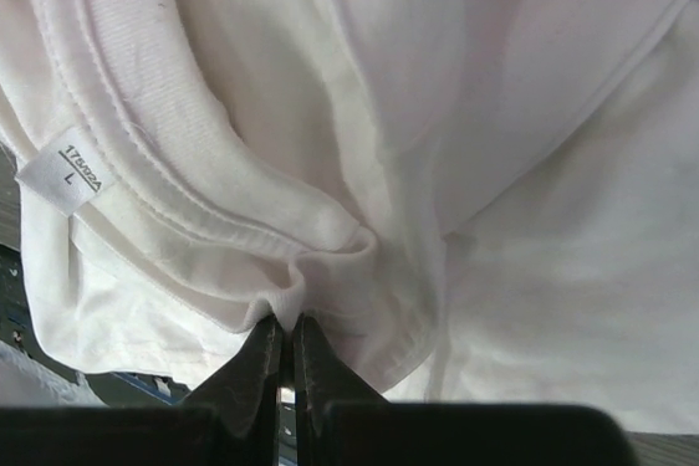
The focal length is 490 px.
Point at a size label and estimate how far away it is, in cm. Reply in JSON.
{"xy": [69, 174], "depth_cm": 15.5}
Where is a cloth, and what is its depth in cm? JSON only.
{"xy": [309, 131], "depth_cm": 15.5}
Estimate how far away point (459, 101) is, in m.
0.133
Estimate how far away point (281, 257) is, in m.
0.154
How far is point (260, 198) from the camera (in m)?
0.147
